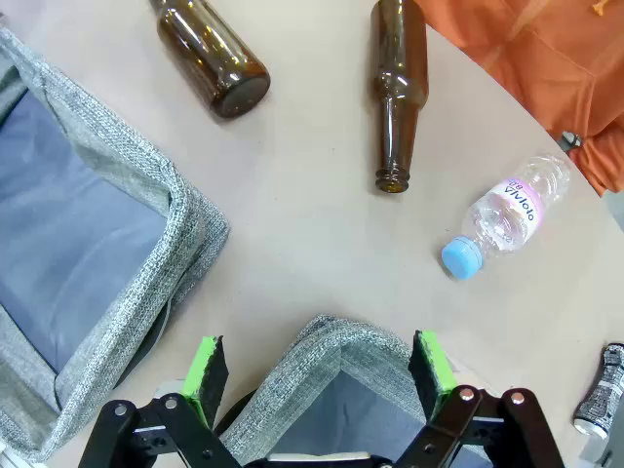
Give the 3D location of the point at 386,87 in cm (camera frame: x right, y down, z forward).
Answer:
(6.0, -12.3, 25.9)

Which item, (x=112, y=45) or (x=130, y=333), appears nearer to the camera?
(x=130, y=333)

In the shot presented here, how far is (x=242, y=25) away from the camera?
11.39 inches

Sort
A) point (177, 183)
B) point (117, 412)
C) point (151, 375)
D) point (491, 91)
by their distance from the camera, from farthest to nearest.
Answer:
point (491, 91), point (151, 375), point (177, 183), point (117, 412)

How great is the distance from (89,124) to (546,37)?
40.6cm

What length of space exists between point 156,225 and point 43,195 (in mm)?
116

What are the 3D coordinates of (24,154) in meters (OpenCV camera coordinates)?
(-0.262, -0.078, 0.237)

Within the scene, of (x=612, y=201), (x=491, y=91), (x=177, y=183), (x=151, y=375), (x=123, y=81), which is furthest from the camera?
(x=612, y=201)

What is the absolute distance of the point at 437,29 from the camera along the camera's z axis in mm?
339

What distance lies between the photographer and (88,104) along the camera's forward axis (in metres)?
0.154

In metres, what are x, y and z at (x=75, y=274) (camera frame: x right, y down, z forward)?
(-0.186, 0.027, 0.233)

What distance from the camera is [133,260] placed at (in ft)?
0.789

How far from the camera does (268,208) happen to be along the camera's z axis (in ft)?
0.882

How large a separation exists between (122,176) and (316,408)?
22.7 cm

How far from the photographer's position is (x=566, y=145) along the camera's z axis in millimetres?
351

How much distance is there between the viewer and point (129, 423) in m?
0.077

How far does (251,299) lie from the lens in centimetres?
25.7

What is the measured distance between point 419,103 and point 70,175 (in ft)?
0.977

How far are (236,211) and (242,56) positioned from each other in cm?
12.0

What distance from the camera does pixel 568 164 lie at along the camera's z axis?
336 mm

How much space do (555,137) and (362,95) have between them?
269 mm

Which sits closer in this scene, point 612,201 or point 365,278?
point 365,278

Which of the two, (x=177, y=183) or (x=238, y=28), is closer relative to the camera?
(x=177, y=183)
